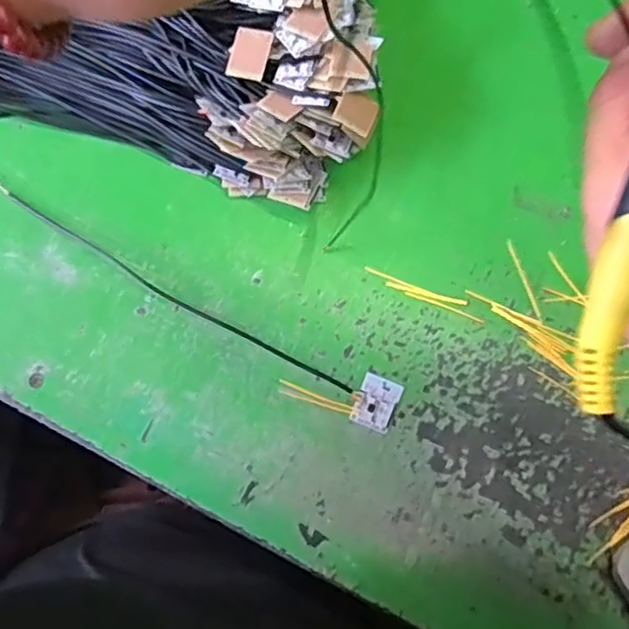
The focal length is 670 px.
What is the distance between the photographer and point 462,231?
1.477 ft

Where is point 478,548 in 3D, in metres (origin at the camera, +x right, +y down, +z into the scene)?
(0.098, 0.140, 0.397)

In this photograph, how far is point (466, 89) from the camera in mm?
471

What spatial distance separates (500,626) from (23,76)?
1.550 feet

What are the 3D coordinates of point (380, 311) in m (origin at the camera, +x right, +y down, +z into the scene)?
(0.043, -0.002, 0.435)

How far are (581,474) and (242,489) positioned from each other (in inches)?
8.16

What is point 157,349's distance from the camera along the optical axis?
1.405ft

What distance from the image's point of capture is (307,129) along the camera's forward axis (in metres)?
0.439

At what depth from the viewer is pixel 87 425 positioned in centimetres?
41.6

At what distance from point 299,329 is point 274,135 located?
0.125 m

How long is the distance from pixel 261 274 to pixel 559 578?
26.0 centimetres

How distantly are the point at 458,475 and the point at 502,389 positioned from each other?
0.201 ft

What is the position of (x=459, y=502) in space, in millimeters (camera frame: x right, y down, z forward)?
(88, 114, 404)

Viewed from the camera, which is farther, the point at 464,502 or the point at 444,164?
the point at 444,164

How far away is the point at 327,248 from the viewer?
441 millimetres

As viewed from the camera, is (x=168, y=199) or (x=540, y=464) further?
(x=168, y=199)

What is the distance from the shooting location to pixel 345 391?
0.421 meters

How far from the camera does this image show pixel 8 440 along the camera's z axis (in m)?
0.545

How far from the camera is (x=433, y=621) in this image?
38.6 cm

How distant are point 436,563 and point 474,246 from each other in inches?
8.01
